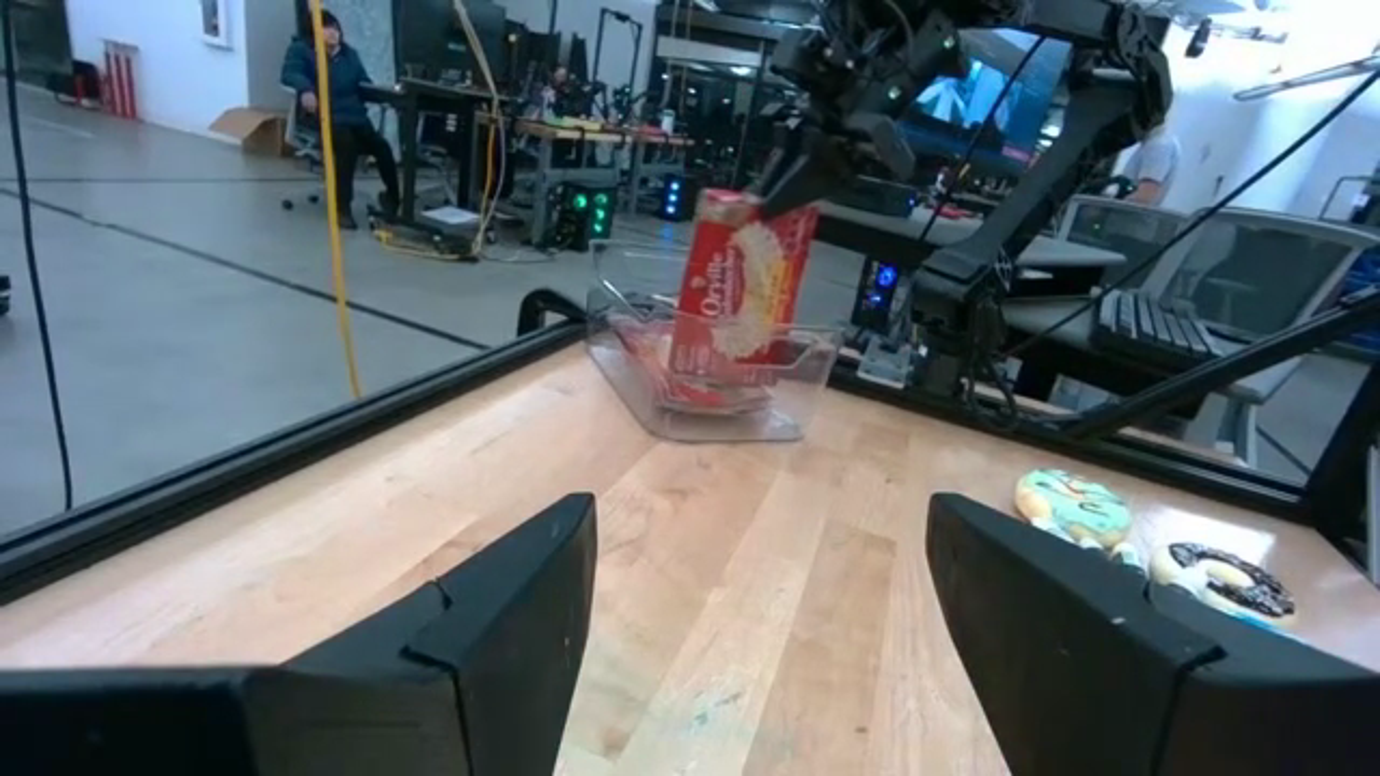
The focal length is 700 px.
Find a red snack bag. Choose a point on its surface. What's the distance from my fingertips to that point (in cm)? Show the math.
Where the fingertips would meet: pixel (760, 518), depth ≈ 11.0 cm
Red snack bag: pixel (744, 268), depth ≈ 55.2 cm
Ahead = object depth - fingertip depth = 55.2 - 11.0 = 44.2 cm
Right of the fingertips ≈ 2.9 cm
Down from the fingertips ≈ -12.0 cm
Total distance = sqrt(ahead^2 + right^2 + down^2) = sqrt(44.2^2 + 2.9^2 + (-12.0)^2) = 45.9 cm
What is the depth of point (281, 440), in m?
0.411
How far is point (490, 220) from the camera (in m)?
4.949
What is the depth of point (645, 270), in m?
0.723
